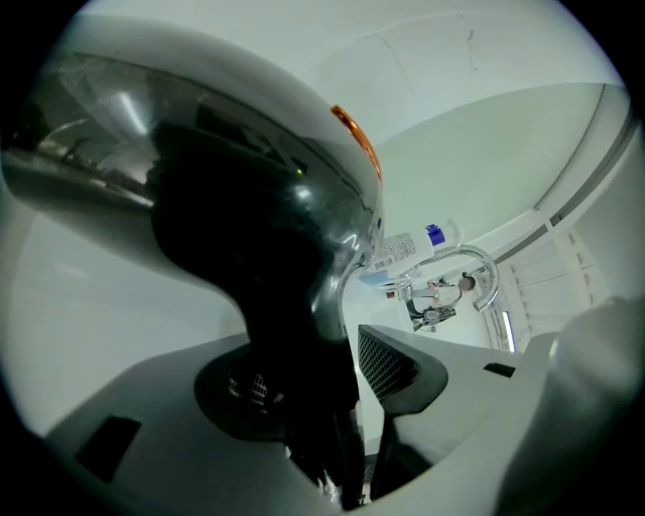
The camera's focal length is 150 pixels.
If I'm looking through this camera, how far away is point (x=409, y=225)? No need to be exact. Answer: 596 mm
Which one is deeper in the image, point (x=459, y=210) or point (x=418, y=302)? Answer: point (x=418, y=302)
If I'm looking through this camera, how far away is point (x=463, y=248)? No need to be exact. Answer: 259 mm
